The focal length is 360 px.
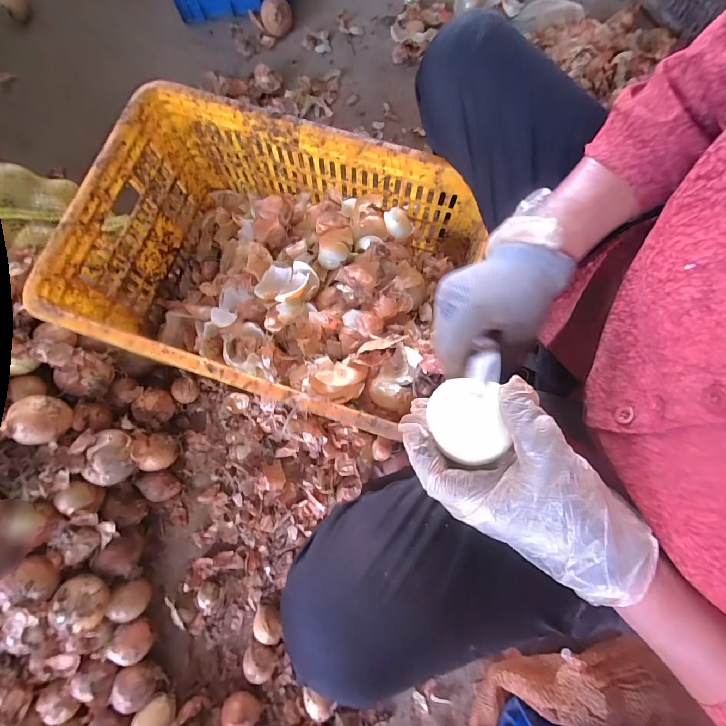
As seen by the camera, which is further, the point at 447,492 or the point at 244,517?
the point at 244,517

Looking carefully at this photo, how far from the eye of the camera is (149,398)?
2.041 feet

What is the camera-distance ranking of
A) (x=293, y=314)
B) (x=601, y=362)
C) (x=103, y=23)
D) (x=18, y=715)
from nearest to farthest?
(x=601, y=362) < (x=293, y=314) < (x=18, y=715) < (x=103, y=23)

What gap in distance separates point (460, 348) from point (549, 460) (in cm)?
10.1

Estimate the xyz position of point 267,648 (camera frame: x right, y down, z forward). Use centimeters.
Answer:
(-14.7, 44.1, 55.9)

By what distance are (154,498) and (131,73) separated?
3.622ft

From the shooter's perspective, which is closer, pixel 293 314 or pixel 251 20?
pixel 293 314

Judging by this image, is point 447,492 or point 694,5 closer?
point 447,492

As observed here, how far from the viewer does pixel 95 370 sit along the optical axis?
1.888 feet

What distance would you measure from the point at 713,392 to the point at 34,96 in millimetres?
1387

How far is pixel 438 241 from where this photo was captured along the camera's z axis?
548 millimetres

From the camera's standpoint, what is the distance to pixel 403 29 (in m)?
0.821

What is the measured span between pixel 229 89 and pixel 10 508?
0.885 metres

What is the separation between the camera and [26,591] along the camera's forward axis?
532 mm

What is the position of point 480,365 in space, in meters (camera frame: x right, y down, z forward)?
(0.084, 0.002, 0.261)

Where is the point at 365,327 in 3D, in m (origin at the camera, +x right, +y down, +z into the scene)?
(0.004, -0.042, 0.434)

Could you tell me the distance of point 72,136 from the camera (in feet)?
3.299

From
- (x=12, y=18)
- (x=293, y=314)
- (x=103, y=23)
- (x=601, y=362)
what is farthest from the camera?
(x=103, y=23)

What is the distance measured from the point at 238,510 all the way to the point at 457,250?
0.553 meters

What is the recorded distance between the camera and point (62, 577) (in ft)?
1.815

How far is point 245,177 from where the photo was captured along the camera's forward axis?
1.992ft

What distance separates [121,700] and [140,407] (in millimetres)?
430

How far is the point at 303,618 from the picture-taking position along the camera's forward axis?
0.270m
